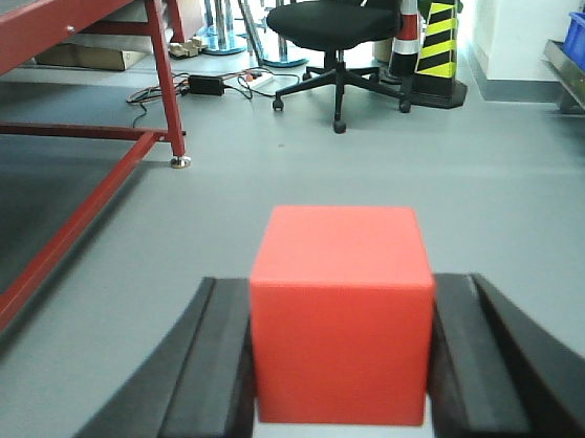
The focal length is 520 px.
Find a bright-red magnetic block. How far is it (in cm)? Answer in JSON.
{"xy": [343, 285], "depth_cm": 9.0}
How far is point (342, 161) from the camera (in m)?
2.13
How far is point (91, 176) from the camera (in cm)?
203.2
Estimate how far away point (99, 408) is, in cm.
117.1
